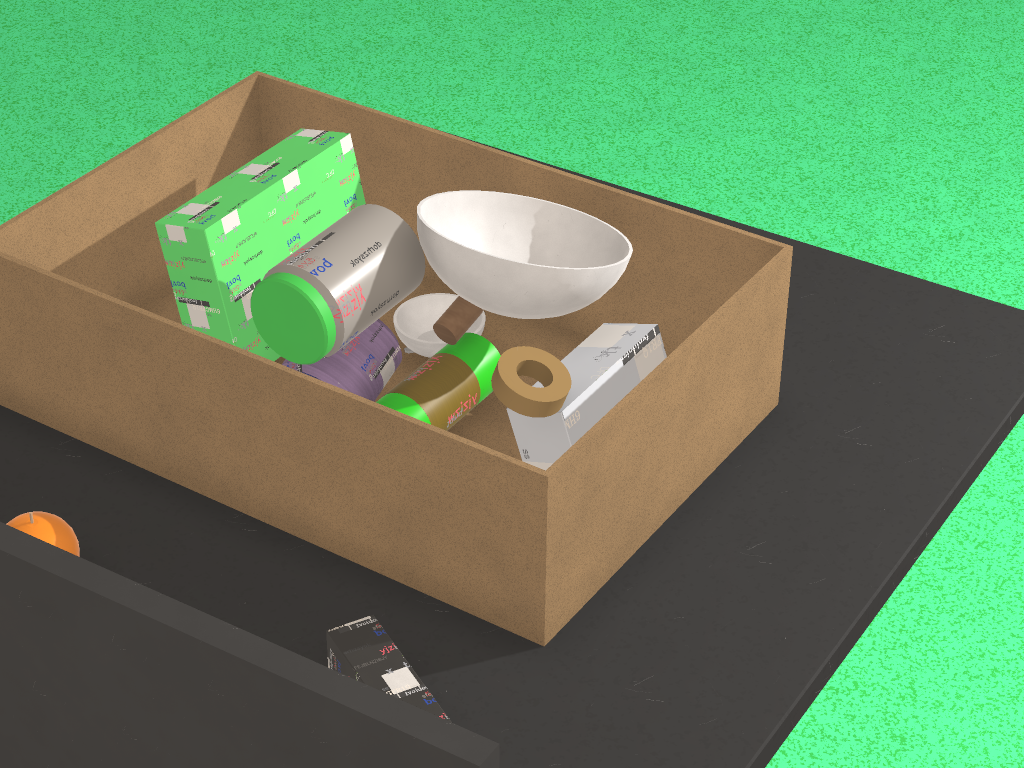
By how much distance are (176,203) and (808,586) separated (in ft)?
2.44

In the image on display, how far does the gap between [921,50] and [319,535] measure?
259.9 centimetres

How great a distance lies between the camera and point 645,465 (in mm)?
1795

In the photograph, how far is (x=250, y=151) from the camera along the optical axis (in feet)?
7.25

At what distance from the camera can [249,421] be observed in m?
1.81

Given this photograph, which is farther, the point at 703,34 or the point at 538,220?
the point at 703,34

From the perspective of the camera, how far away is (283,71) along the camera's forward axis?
4.04 meters

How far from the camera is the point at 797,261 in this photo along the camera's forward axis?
221.9 cm

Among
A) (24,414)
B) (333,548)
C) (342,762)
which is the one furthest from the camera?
(24,414)

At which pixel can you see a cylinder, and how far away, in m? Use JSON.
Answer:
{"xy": [456, 320], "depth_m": 1.968}

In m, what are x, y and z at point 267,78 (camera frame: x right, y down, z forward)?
(-0.243, -0.304, 2.173)

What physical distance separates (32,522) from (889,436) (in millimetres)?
761

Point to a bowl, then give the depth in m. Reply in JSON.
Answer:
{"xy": [521, 241], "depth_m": 2.005}

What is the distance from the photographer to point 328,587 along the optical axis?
1797 millimetres

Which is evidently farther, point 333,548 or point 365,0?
point 365,0

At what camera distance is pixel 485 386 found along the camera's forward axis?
1.97 metres

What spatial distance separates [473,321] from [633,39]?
2.28 metres

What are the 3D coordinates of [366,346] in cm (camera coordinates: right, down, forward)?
(-12.8, -3.3, 192.5)

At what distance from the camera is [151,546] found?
6.032 ft
